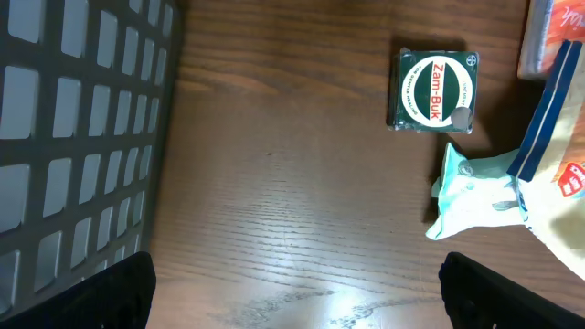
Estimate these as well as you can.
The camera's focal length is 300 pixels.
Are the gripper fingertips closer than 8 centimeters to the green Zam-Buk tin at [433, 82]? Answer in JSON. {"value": false}
